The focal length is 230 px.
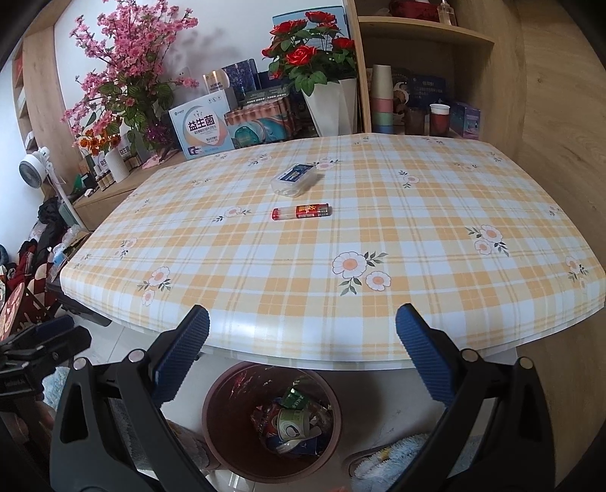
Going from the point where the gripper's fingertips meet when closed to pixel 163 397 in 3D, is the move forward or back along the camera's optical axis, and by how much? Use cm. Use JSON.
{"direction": "back", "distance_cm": 7.1}

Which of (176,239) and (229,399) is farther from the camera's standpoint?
(229,399)

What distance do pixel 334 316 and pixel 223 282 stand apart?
14.0 centimetres

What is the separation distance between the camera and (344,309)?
0.218 m

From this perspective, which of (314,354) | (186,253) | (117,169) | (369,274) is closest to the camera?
(314,354)

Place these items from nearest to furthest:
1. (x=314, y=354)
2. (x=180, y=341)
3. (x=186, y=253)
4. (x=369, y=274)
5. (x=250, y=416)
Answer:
(x=180, y=341), (x=314, y=354), (x=369, y=274), (x=186, y=253), (x=250, y=416)

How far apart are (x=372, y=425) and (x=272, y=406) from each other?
0.274 metres

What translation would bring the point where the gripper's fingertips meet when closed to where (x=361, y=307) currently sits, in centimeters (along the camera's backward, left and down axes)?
(-8.6, -5.5, 2.6)

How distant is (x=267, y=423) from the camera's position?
0.424 meters

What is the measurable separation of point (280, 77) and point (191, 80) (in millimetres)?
489

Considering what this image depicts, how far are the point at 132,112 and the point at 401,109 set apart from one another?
4.024 ft

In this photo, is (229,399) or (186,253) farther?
(229,399)

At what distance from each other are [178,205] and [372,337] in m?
0.461

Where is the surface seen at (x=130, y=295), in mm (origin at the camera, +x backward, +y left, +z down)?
(-276, 263, 80)

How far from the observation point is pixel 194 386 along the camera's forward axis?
0.604 metres

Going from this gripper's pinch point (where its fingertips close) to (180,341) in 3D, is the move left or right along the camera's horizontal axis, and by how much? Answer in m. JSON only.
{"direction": "left", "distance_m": 0.051}

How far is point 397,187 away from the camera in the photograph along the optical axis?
0.365 meters

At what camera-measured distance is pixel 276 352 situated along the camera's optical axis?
20.6 cm

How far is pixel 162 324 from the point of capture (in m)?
0.245

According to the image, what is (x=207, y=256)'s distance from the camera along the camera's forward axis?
312 millimetres

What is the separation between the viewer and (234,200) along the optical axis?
419 millimetres

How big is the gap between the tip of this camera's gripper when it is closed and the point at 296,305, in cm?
10.5

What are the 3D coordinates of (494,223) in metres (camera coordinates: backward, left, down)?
(-0.262, -0.284, -0.028)

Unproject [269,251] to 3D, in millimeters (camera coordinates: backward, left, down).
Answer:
(-298, 44, 11)

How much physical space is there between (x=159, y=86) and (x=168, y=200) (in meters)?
0.782

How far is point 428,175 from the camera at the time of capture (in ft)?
1.254

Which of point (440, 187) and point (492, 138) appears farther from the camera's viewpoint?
point (492, 138)
